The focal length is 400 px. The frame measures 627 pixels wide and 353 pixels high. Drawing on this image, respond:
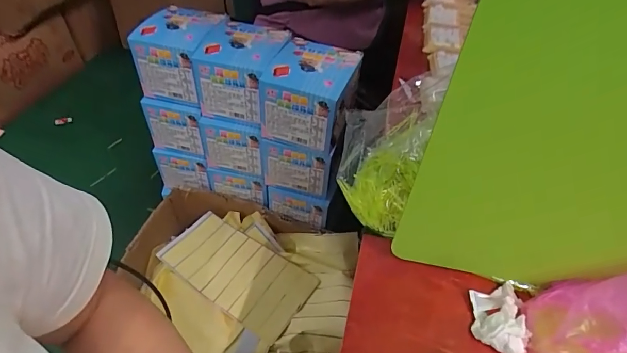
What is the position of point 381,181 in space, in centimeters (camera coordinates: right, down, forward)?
(8.4, 0.8, 50.7)

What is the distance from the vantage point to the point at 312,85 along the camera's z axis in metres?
0.719

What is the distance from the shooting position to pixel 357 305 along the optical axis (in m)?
0.412

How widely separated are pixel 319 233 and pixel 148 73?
511 millimetres

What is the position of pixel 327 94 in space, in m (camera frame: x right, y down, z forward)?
(0.022, -0.140, 0.710)

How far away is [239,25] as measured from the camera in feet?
2.882

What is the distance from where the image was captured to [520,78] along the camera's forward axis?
0.494 m

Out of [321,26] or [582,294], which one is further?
[321,26]

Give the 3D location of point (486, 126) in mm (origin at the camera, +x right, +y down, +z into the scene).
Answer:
(234, -67, 559)

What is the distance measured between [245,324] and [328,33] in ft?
2.385

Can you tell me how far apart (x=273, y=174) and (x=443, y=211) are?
1.220 feet

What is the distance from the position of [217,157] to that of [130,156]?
82.8 centimetres

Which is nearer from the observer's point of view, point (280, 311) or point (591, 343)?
point (591, 343)

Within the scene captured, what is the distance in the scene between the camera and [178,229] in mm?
994

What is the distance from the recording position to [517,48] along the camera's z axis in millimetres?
457

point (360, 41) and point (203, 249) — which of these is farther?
point (360, 41)

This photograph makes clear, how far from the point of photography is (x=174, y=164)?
3.249ft

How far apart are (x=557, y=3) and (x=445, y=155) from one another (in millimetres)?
240

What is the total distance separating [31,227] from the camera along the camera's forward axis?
23.0cm

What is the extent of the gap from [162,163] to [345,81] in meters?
0.530

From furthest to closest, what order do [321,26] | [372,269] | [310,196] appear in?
[321,26]
[310,196]
[372,269]

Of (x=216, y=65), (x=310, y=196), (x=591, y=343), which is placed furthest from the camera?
(x=310, y=196)

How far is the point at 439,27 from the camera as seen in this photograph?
2.665 ft
